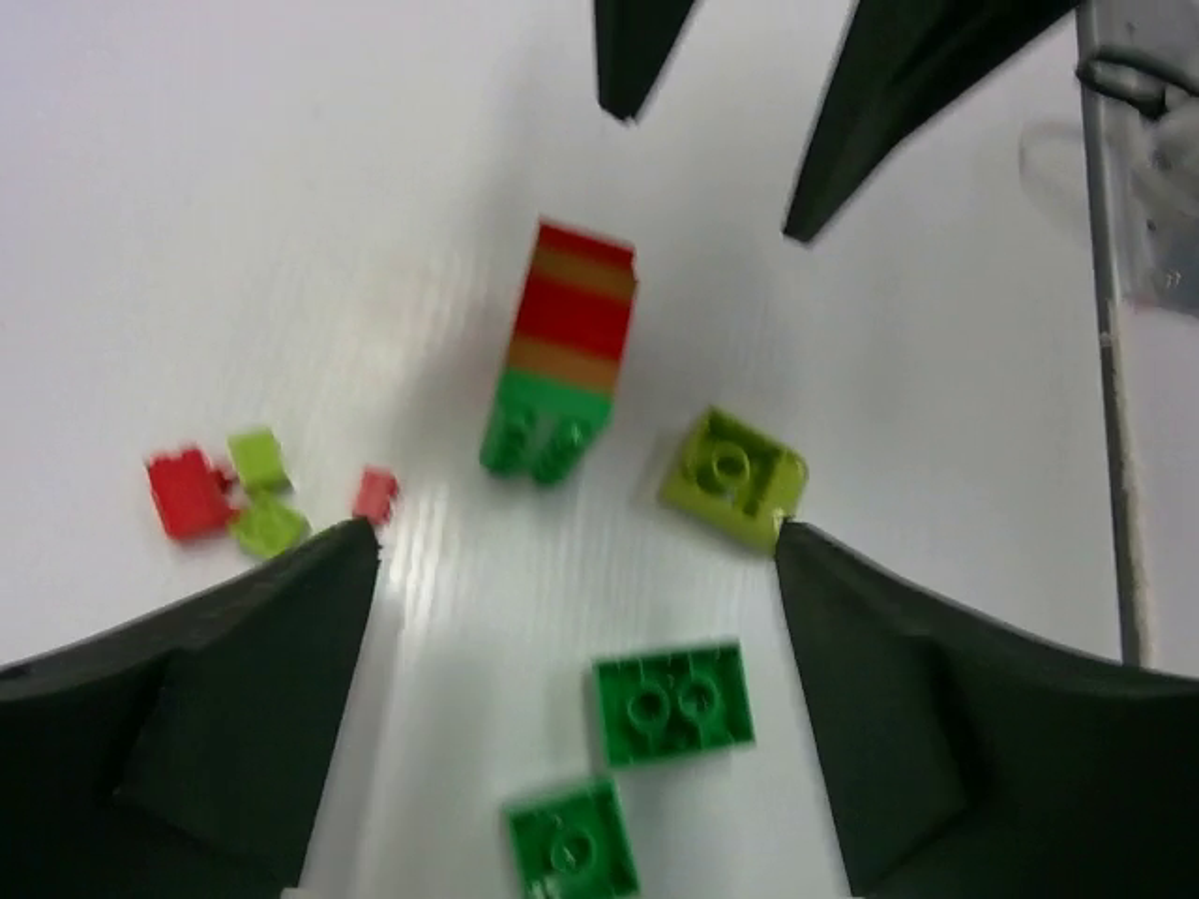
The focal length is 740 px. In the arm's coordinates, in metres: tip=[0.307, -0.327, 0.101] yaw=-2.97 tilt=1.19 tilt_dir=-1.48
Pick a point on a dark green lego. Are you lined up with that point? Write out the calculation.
Dark green lego: at (544, 426)
Going straight down, the gripper lands at: (528, 596)
Error right in the image ≈ -0.001 m
Error up in the image ≈ 0.040 m
Image right, in the arm's axes = (cos(yaw), sin(yaw)) = (cos(-2.97), sin(-2.97)) = (-0.985, -0.171)
Image up, in the arm's axes = (-sin(yaw), cos(yaw)) = (0.171, -0.985)
Move = error right · image right + error up · image up = -0.001 · (-0.985, -0.171) + 0.040 · (0.171, -0.985) = (0.008, -0.039) m
Target = tip + move = (0.307, -0.327) + (0.008, -0.039) = (0.315, -0.366) m
Length of the move = √(0.008² + (-0.039)²) = 0.040 m
Lined up (within 0.02 m)? 0.040 ≥ 0.02, so no
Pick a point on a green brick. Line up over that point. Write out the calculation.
Green brick: at (568, 834)
Going straight down, the gripper lands at: (528, 596)
Error right in the image ≈ 0.012 m
Error up in the image ≈ -0.068 m
Image right, in the arm's axes = (cos(yaw), sin(yaw)) = (cos(-2.97), sin(-2.97)) = (-0.985, -0.171)
Image up, in the arm's axes = (-sin(yaw), cos(yaw)) = (0.171, -0.985)
Move = error right · image right + error up · image up = 0.012 · (-0.985, -0.171) + (-0.068) · (0.171, -0.985) = (-0.023, 0.065) m
Target = tip + move = (0.307, -0.327) + (-0.023, 0.065) = (0.284, -0.262) m
Length of the move = √((-0.023)² + 0.065²) = 0.069 m
Lined up before moving (within 0.02 m)? 0.069 ≥ 0.02, so no
